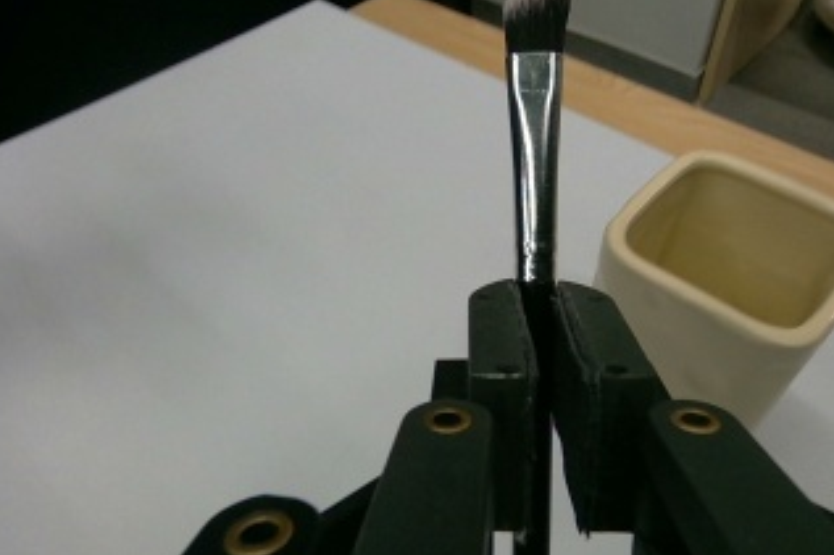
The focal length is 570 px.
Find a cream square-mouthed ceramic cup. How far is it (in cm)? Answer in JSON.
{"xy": [735, 256], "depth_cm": 25.5}
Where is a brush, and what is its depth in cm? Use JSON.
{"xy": [522, 14], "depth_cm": 8.4}
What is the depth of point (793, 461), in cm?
26.1
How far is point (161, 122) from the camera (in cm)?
44.1
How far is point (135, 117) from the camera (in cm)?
44.6
